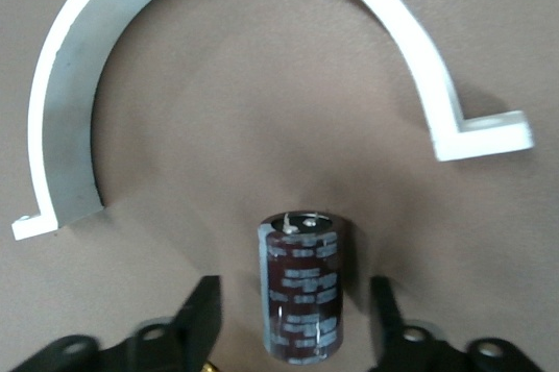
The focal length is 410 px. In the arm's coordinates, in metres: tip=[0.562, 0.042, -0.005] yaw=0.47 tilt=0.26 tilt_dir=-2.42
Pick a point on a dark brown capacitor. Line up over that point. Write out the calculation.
Dark brown capacitor: at (302, 283)
Where the gripper would land: (293, 310)
Offset right in the picture: about 0.012 m
Offset up in the picture: about 0.024 m
Picture right, in the arm's axes = (cos(yaw), sin(yaw)) = (cos(0.47), sin(0.47)) = (0.892, 0.453)
Picture up, in the arm's axes = (-sin(yaw), cos(yaw)) = (-0.453, 0.892)
Move = offset right * picture right + offset up * picture up = 0.012 * (0.892, 0.453) + 0.024 * (-0.453, 0.892) = (0.000, 0.027) m
Target = tip + move = (0.562, 0.042) + (0.000, 0.027) = (0.562, 0.069) m
Length of the move = sqrt(0.000^2 + 0.027^2) = 0.027 m
Lined up to begin with (within 0.02 m)? 0.027 >= 0.02, so no
